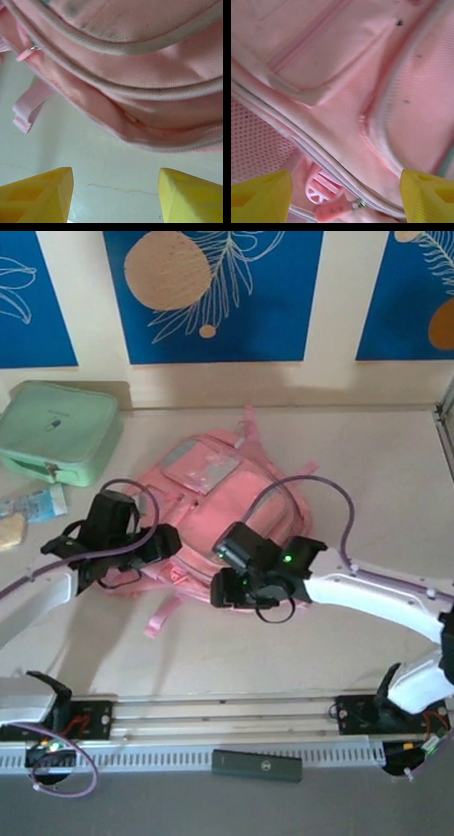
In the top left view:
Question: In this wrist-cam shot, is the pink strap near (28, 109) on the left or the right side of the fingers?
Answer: Left

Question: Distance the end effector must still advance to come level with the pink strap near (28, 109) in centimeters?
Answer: 12.6 cm

